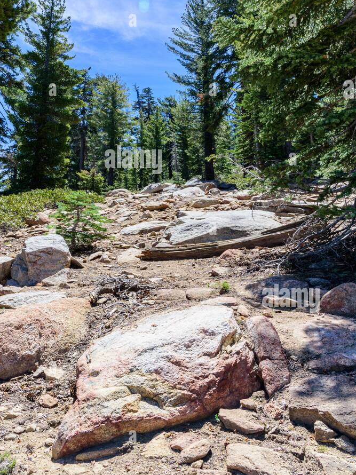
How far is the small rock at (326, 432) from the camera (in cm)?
214.6
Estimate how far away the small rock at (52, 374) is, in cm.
310.2
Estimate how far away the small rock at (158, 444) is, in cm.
219.5
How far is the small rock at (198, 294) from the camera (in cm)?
406.2
